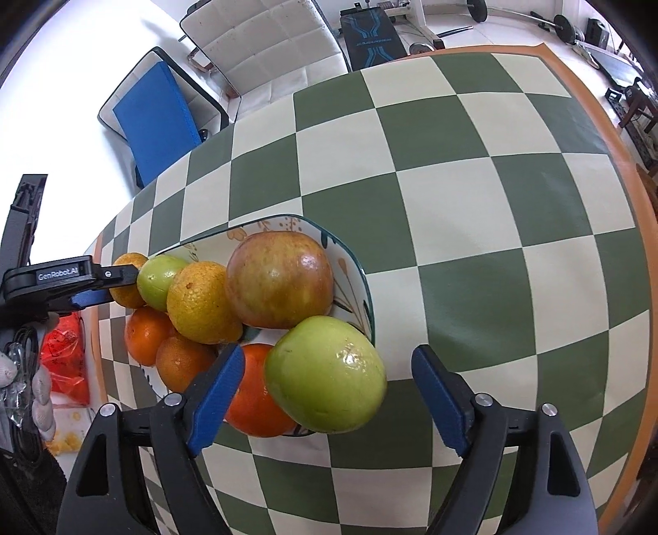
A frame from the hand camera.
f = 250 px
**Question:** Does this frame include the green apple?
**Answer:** Yes

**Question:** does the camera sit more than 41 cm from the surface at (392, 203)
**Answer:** No

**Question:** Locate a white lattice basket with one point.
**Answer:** White lattice basket not visible

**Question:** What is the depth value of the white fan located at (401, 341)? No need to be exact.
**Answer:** Not in view

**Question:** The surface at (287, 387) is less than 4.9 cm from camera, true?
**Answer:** No

